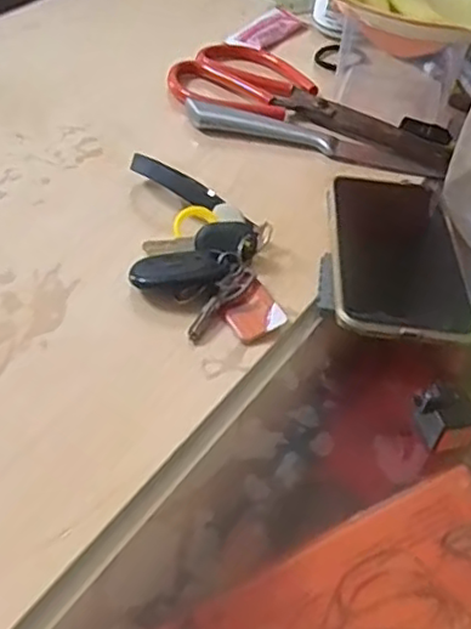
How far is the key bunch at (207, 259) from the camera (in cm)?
42.9
